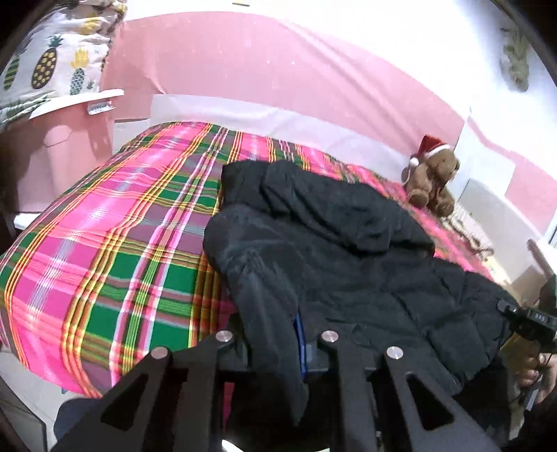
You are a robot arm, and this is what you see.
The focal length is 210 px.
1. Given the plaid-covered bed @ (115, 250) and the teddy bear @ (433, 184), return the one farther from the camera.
teddy bear
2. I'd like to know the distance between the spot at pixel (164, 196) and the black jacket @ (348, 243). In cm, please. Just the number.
33.1
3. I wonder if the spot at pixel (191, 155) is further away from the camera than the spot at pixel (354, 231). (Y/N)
Y
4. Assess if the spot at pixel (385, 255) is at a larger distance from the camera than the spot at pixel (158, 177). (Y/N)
N
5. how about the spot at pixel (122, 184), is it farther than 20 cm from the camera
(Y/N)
Y
